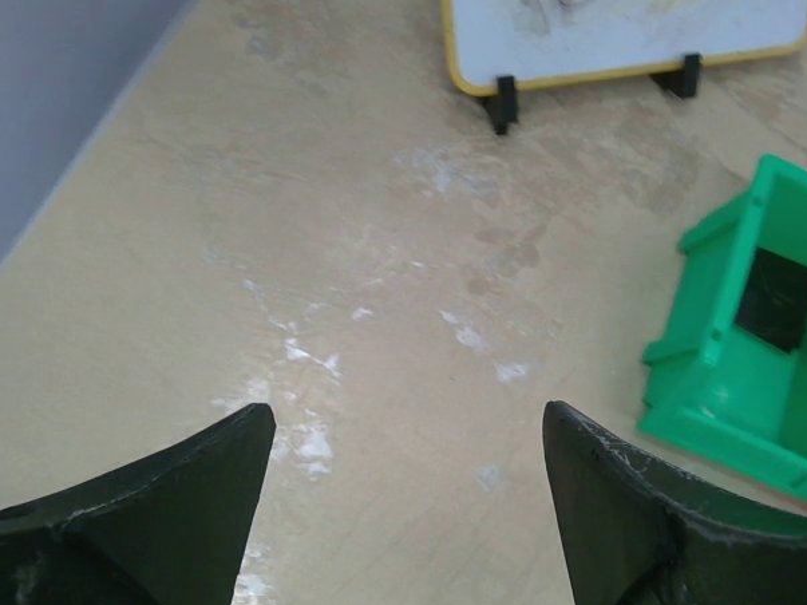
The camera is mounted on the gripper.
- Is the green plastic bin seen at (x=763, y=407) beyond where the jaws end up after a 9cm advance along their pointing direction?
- Yes
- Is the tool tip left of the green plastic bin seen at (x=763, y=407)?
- Yes
